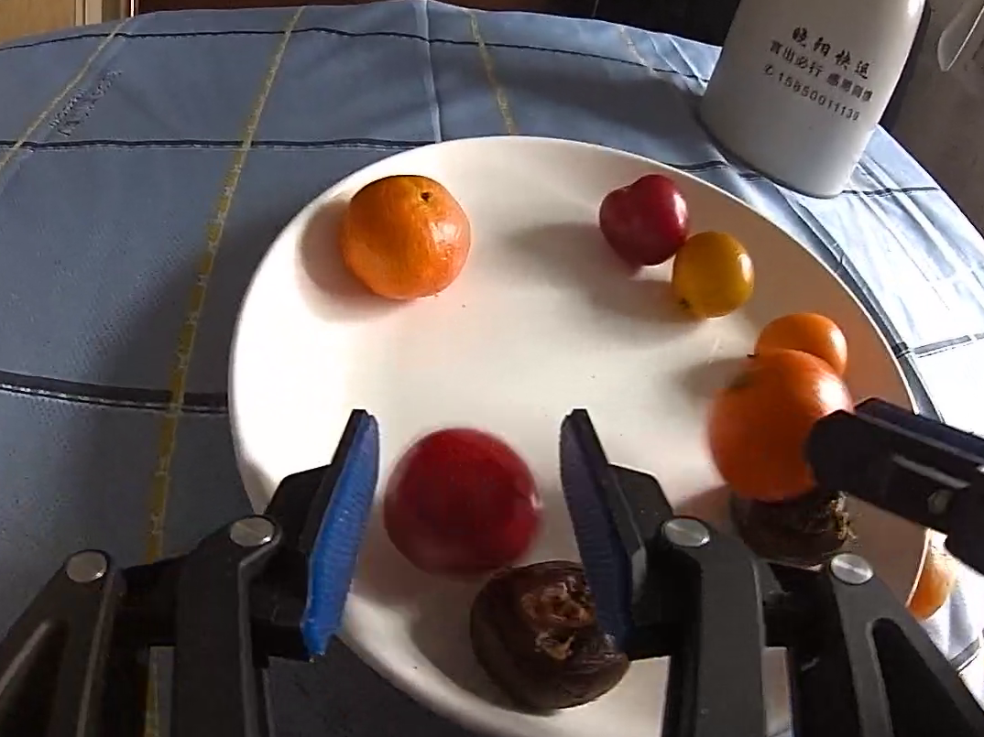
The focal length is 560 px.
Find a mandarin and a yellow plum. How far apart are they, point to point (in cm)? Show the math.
Mandarin: at (408, 233), depth ≈ 18.5 cm
Yellow plum: at (712, 275), depth ≈ 21.4 cm
Gap across the image ≈ 12.0 cm
Depth gap = 21.4 - 18.5 = 2.9 cm
Distance = √(gap across the image² + depth gap²) = √(12.0² + 2.9²) = 12.3 cm
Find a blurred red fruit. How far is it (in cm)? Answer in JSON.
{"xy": [463, 501], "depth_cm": 12.5}
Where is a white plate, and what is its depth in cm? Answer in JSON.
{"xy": [476, 178], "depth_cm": 24.8}
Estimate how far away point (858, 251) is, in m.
0.321
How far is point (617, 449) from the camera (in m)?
0.182
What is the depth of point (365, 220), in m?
0.188
